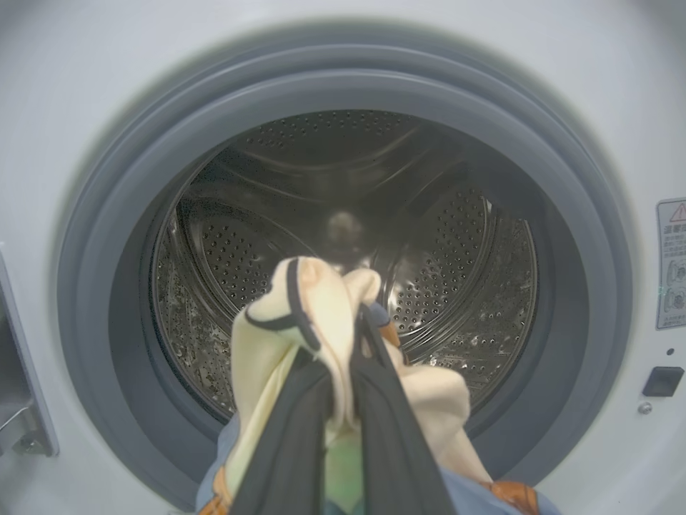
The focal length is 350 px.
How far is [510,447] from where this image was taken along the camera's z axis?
227 mm

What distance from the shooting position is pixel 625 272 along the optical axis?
17.7 cm

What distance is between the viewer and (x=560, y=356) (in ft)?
0.663

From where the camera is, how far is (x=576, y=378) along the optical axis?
0.196 meters

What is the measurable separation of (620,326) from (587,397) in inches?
1.85

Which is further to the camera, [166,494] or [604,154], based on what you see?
[166,494]

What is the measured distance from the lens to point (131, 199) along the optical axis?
0.150m

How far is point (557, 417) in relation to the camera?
0.675ft

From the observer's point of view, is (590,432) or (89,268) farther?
(590,432)

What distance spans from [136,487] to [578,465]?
27.1 centimetres

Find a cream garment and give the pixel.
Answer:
[284, 322]

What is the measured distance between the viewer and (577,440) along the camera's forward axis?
0.217 m

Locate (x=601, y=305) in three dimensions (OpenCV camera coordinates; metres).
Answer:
(0.133, 0.025, 0.180)

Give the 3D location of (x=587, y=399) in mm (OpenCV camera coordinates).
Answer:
(142, 83, 205)

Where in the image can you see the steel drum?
[466,286]

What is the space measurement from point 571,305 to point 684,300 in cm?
6.3

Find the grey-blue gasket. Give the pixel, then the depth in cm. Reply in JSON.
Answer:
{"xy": [102, 236], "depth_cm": 15.4}

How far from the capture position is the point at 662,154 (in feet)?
0.510

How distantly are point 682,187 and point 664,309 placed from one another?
2.73 inches
